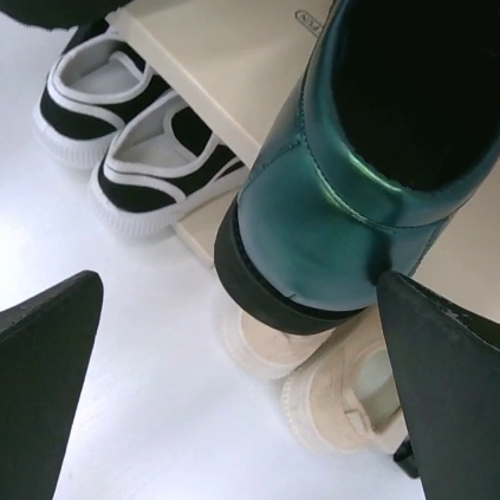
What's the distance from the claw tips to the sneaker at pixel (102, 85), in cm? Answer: 28.7cm
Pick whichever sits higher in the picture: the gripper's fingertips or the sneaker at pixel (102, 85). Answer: the sneaker at pixel (102, 85)
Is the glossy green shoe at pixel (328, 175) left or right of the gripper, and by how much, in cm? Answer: right 2.6cm
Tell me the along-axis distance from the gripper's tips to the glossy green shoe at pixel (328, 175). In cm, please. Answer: 1.6cm
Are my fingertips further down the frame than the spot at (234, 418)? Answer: no
